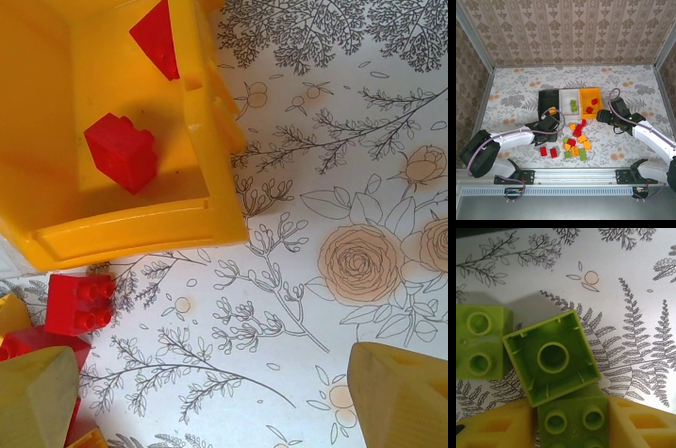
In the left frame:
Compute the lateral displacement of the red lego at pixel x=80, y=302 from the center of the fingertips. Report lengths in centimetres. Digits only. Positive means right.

-7.0

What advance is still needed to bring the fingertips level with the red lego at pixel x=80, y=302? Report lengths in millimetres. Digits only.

93

